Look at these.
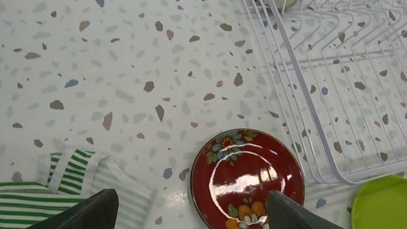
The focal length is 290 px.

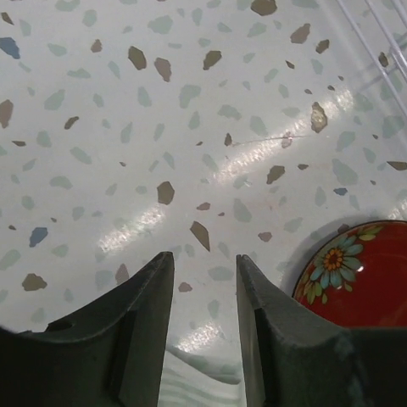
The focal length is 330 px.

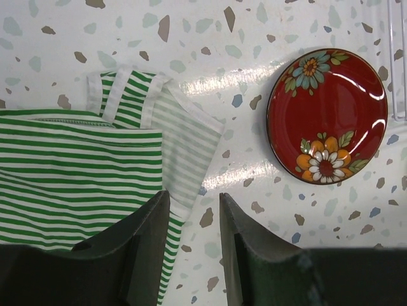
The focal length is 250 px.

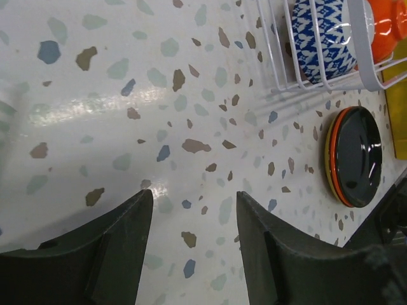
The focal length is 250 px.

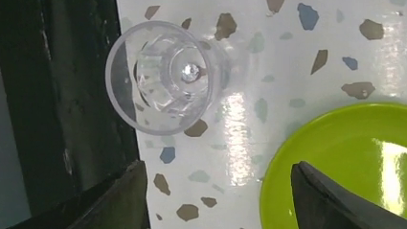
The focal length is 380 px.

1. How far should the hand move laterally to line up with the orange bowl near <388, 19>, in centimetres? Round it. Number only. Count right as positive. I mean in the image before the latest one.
+25
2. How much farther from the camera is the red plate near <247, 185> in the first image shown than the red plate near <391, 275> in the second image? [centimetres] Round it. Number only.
13
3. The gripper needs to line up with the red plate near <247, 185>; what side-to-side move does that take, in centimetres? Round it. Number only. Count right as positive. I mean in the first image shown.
+6
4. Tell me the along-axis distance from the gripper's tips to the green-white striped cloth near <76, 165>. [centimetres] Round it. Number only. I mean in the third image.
8
